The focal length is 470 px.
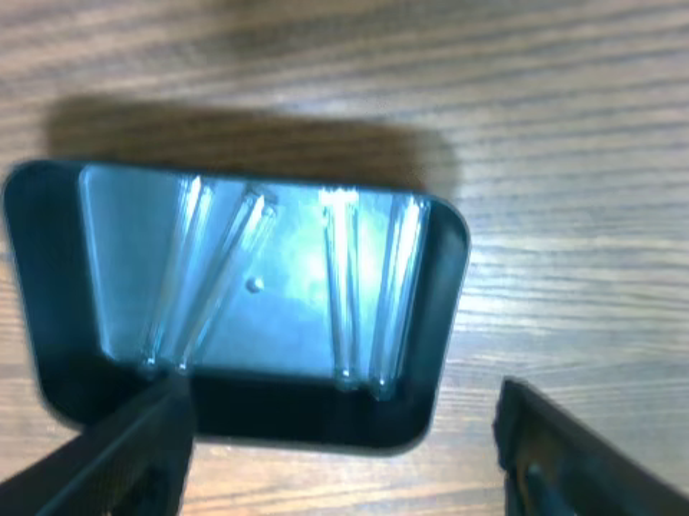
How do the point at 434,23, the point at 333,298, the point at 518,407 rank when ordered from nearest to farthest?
1. the point at 518,407
2. the point at 434,23
3. the point at 333,298

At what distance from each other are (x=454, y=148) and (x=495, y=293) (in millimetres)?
79

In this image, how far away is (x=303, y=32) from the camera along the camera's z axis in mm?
194

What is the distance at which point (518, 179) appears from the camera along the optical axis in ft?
0.718

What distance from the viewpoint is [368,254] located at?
8.97 inches

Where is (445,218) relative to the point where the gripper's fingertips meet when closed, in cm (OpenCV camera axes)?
(4.5, -4.8, 11.3)

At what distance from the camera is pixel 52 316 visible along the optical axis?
0.216m

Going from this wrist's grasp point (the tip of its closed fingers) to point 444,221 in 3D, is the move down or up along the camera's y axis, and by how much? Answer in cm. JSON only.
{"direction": "up", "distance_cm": 4.6}

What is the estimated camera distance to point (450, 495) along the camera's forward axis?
0.966ft

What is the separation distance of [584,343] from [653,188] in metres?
0.087

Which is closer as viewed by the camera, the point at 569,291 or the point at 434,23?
the point at 434,23

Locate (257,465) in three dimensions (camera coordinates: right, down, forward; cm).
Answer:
(-5.3, 12.7, 28.4)

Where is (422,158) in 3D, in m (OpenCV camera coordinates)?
(0.036, -0.045, 0.214)

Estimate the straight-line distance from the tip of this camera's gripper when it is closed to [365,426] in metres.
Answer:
0.147

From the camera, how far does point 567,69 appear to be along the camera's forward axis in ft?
0.660

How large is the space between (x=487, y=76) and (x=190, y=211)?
0.482ft

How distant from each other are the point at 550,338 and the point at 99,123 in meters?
0.246

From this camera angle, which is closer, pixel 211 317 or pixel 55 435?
pixel 211 317

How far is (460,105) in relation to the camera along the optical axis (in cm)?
20.6

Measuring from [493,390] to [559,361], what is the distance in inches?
1.54

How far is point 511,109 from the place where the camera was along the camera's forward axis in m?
0.207

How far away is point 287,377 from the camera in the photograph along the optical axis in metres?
0.254

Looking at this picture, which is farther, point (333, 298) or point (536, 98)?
point (333, 298)

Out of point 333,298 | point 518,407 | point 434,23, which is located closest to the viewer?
point 518,407

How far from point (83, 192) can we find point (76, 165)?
16mm

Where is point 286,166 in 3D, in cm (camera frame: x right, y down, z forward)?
(-2.6, -4.1, 21.4)

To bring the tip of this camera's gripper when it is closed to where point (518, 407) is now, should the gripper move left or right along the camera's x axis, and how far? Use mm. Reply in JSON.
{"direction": "right", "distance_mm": 30}
